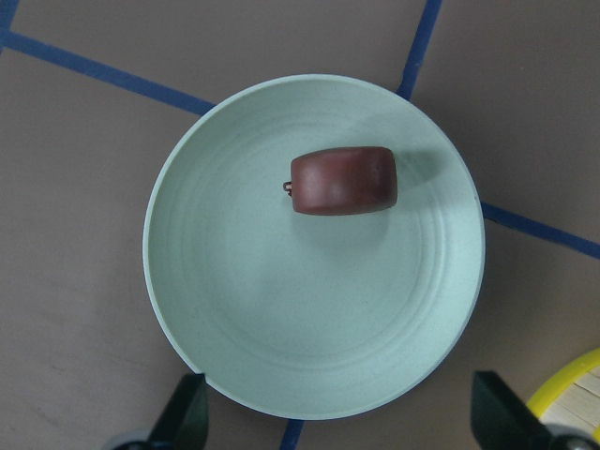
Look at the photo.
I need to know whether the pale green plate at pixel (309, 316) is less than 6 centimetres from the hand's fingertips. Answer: no
